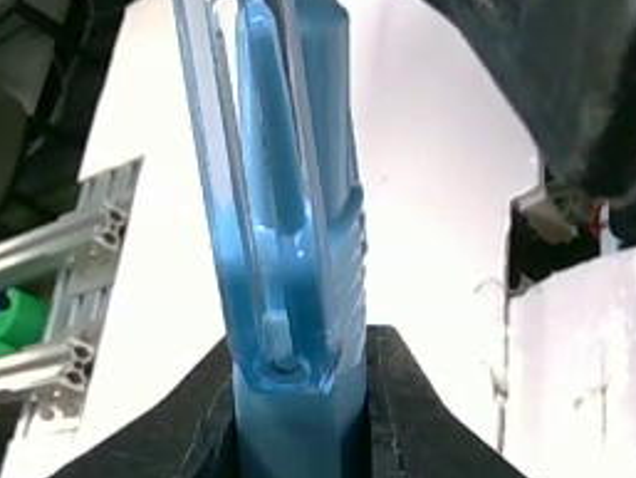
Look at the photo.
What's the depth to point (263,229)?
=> 3.7 inches or so.
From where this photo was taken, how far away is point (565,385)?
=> It's 18.3 inches away.
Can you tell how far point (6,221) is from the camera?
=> Estimated at 84.8 inches.
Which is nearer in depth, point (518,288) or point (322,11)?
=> Point (322,11) is the nearer one.
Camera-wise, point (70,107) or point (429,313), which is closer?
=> Point (429,313) is closest.
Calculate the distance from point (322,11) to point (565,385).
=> roughly 15.9 inches
